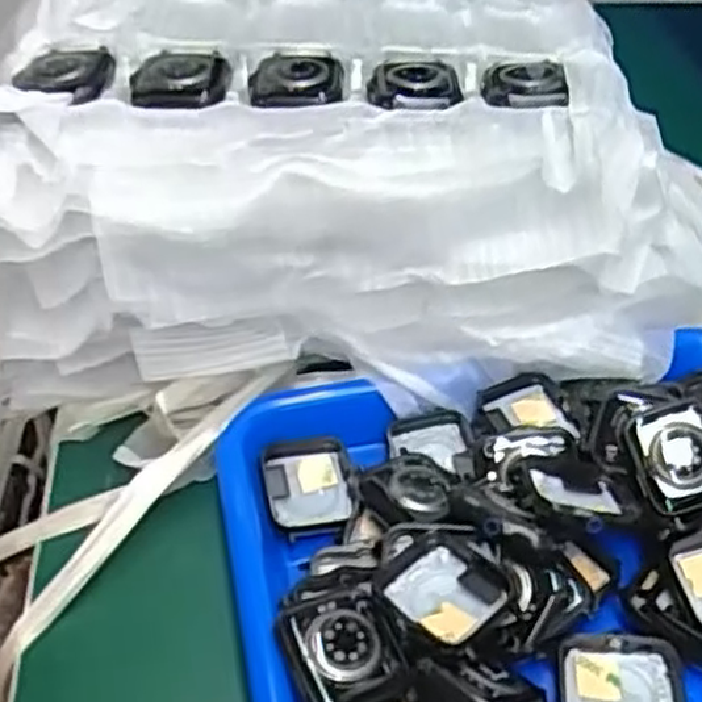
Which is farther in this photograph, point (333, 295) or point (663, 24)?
point (663, 24)

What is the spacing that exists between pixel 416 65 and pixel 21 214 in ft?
0.564

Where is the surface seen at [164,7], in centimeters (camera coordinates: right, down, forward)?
(-8.6, -16.0, 45.3)

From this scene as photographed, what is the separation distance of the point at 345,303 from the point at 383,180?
0.055 m

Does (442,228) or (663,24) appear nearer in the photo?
(442,228)

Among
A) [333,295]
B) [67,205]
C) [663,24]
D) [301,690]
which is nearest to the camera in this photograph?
[301,690]

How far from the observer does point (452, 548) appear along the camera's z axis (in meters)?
0.343

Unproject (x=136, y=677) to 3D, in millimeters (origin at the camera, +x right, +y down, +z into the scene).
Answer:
(-78, 119, 356)

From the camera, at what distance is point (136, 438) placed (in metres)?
0.426

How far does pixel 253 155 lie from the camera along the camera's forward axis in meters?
0.377

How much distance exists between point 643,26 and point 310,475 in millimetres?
589

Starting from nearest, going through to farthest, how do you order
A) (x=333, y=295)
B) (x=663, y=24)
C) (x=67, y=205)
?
(x=67, y=205) < (x=333, y=295) < (x=663, y=24)

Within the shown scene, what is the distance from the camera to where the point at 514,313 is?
1.368 feet

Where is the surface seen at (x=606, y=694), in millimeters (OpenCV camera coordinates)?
(90, 120, 332)

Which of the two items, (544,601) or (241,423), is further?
(241,423)

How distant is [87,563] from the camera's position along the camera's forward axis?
0.371 metres

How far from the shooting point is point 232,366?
1.379 ft

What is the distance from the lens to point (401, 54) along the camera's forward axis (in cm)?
41.5

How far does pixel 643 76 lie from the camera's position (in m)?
0.848

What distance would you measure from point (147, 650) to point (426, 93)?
0.798ft

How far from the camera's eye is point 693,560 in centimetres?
34.5

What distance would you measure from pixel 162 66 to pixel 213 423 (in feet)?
0.497

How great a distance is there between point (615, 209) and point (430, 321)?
0.092 metres
